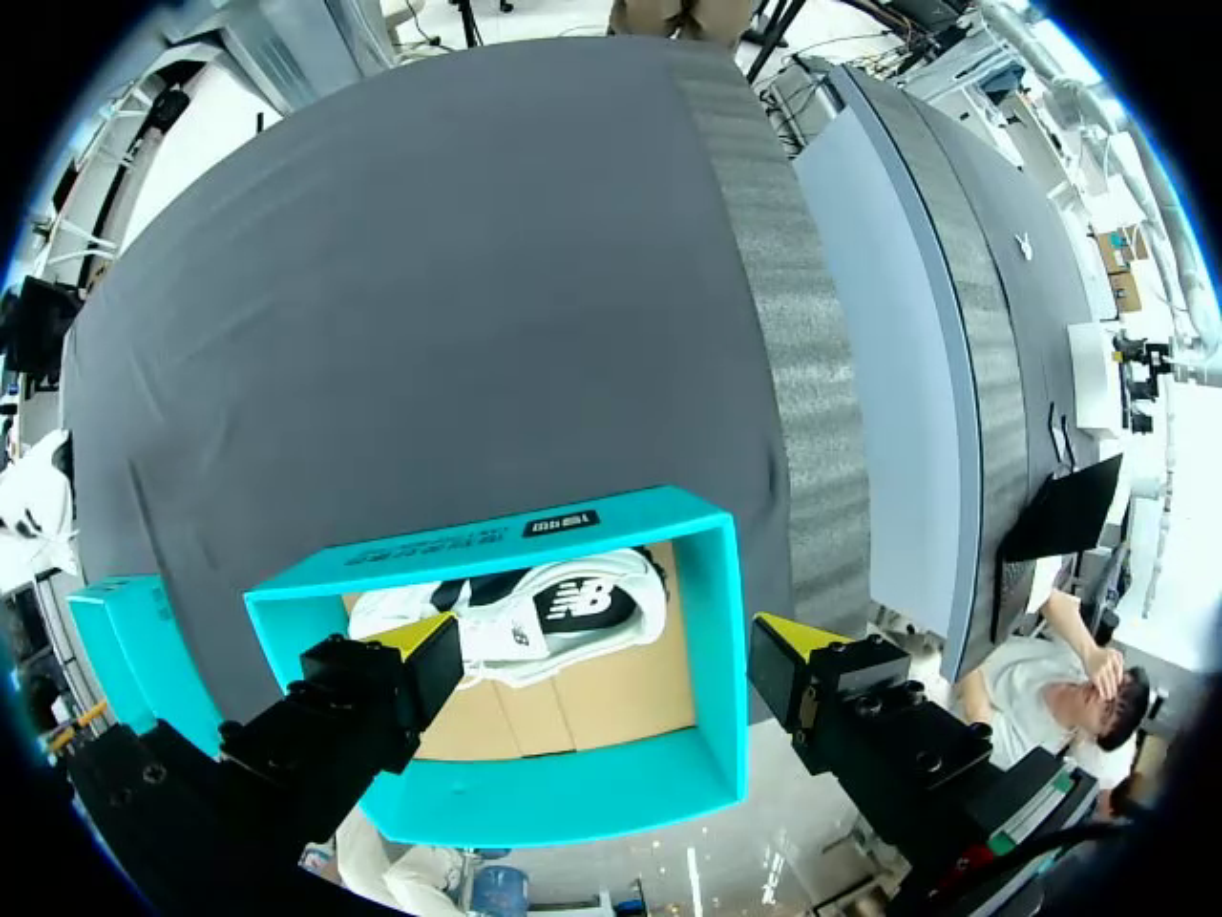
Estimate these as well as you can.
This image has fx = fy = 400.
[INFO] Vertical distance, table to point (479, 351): 0 cm
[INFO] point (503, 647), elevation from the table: 10 cm
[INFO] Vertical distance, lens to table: 37 cm
